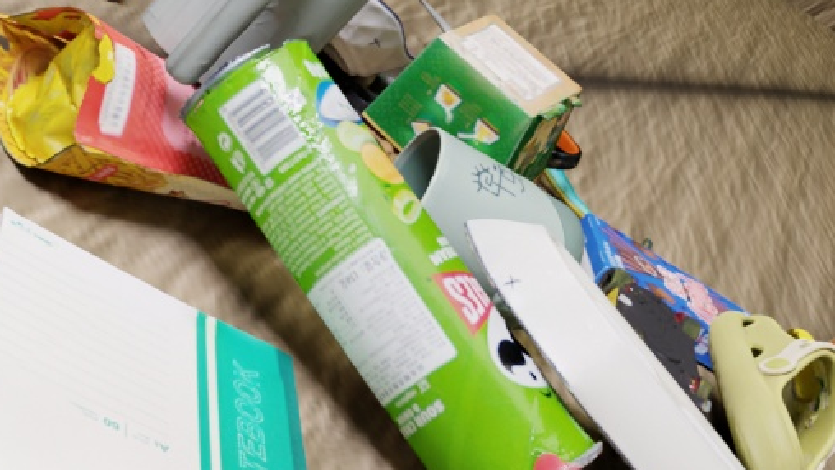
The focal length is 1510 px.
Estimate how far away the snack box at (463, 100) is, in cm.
94.8
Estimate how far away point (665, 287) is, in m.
1.052
